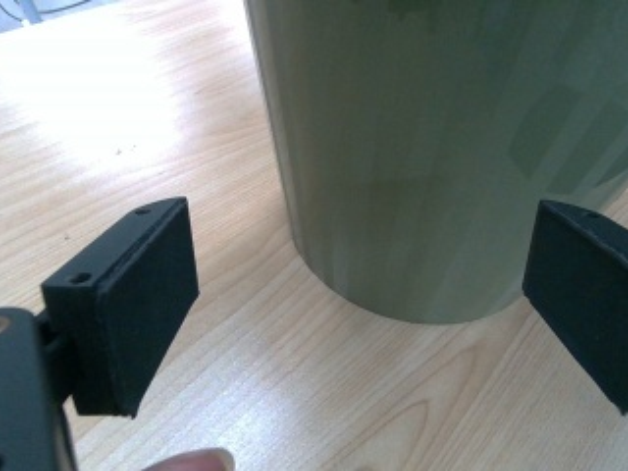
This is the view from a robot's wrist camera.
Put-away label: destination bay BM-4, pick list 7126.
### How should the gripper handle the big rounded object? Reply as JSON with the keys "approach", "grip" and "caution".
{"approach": "check that the jaws can open wide enough, or look for a rim to hold", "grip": "gentle and even on the smooth side", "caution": "the glossy surface may slip, and its top is out of view"}

### Of the spot at (110,161) and the green bin at (471,148), which is a longer way from the camera?
the spot at (110,161)

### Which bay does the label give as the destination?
Bay BM-4

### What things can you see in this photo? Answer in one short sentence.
A large, smooth grey-green rounded container stands on a light wood-grain surface, with two black gripper jaws in front and a bit of something pinkish at the bottom edge.

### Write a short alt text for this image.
Black gripper jaws facing a smooth, rounded container on a wooden surface

